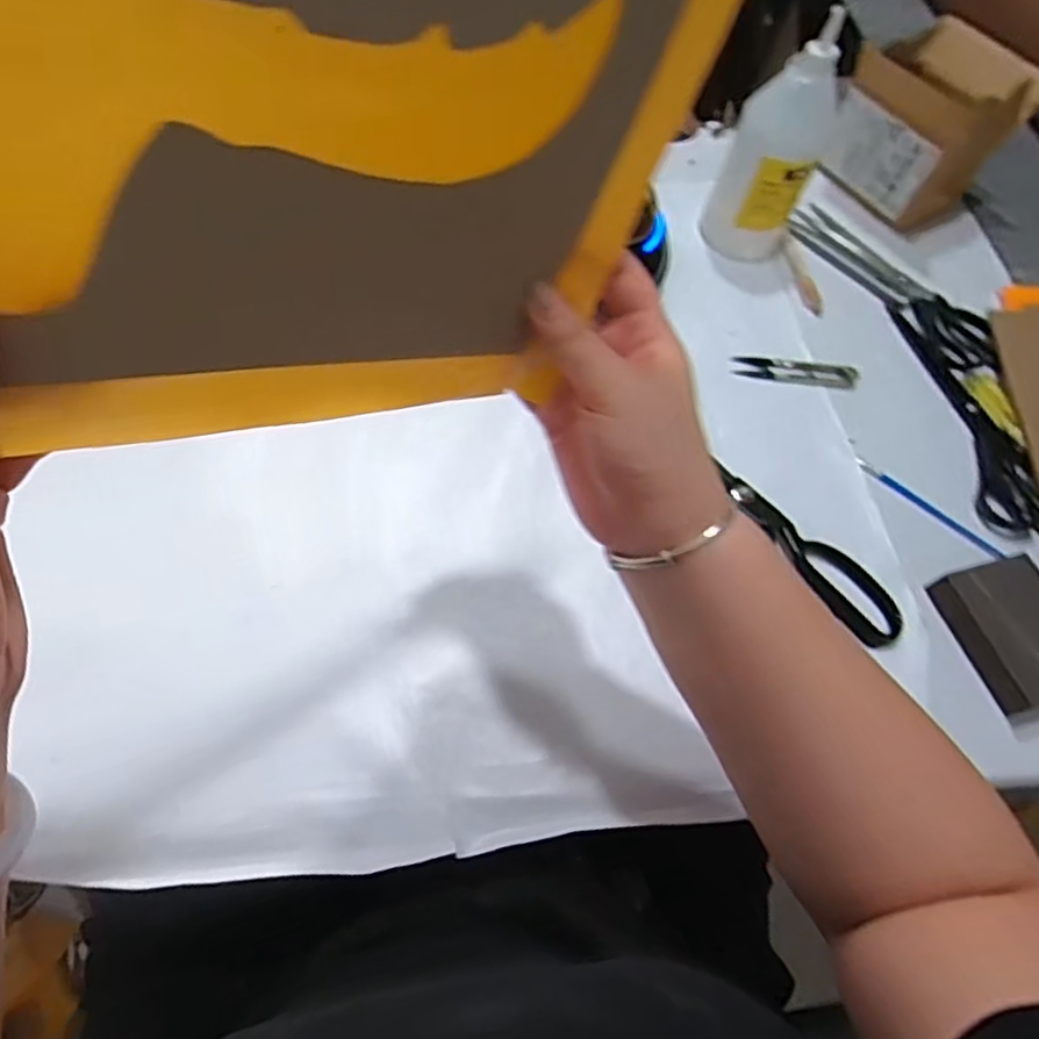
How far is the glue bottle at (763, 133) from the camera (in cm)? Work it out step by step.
Opposite edges: (836, 6), (734, 261)
Real size: about 23.9 cm
Size in pixels = sqrt((836 - 734)^2 + (261 - 6)^2) = 275 px
Focal length: about 720 px
Distance = focal length * real size / size in pixels = 720 * 23.9 / 275 = 62.6 cm
